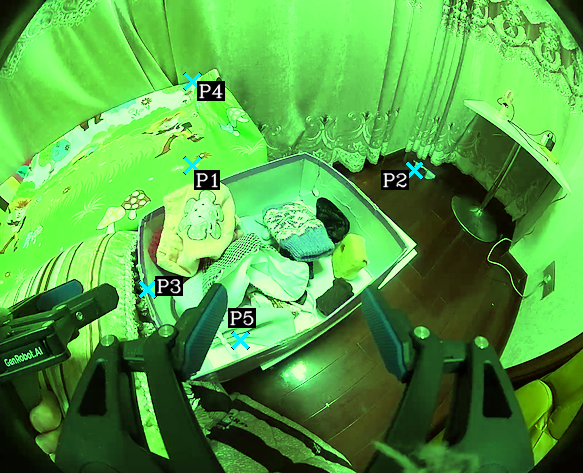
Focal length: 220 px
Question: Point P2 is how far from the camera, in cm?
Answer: Approximately 145.9 cm

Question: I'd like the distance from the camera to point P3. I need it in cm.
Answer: Approximately 21.2 cm

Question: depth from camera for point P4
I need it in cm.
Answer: Approximately 63.4 cm

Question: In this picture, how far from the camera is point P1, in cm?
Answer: Approximately 36.9 cm

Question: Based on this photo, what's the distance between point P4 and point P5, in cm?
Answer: Approximately 83.6 cm

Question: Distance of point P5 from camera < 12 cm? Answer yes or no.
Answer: No

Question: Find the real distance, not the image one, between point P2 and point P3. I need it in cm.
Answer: Approximately 170.4 cm

